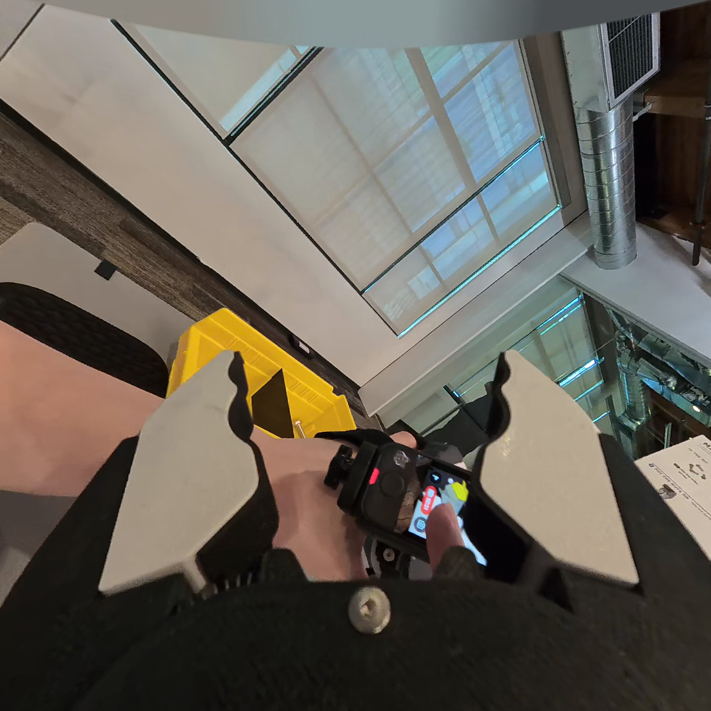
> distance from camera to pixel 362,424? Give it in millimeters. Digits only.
3365
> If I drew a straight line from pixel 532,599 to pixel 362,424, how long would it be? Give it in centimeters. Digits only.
337.7
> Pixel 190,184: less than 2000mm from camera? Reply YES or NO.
NO
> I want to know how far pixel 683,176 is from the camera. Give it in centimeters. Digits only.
279.2
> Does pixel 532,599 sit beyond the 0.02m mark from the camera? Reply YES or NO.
YES
